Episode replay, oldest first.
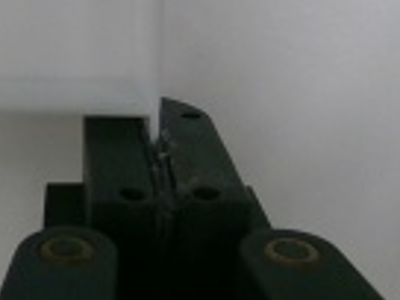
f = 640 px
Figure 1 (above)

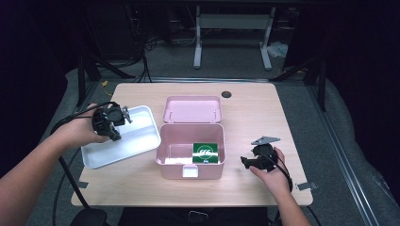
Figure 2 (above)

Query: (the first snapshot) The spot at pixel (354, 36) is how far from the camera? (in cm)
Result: 17.7 cm.
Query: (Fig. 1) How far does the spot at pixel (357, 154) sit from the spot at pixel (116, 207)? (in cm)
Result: 11.5 cm.
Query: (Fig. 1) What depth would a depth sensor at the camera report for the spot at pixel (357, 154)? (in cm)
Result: 18.4 cm.
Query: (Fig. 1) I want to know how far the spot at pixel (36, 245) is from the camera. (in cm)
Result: 7.3 cm.
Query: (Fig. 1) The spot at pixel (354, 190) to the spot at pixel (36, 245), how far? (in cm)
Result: 12.8 cm.
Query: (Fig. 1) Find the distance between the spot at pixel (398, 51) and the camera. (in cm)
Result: 18.0 cm.
